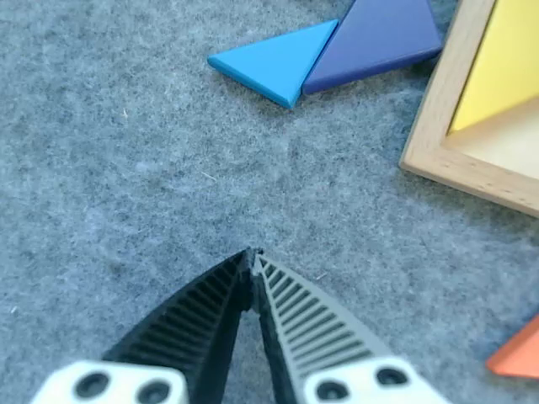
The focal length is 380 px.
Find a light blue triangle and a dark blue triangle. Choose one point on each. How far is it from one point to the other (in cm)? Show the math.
Light blue triangle: at (274, 63), depth ≈ 12.7 cm
Dark blue triangle: at (379, 38), depth ≈ 12.5 cm
Difference in the image plane ≈ 3.5 cm
Depth difference = 12.7 - 12.5 = 0.2 cm
Straight-line distance = sqrt(difference in the image plane^2 + depth difference^2) = sqrt(3.5^2 + 0.2^2) = 3.5 cm
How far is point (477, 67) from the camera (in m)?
0.116
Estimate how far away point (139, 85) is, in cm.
14.1
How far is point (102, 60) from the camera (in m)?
0.144
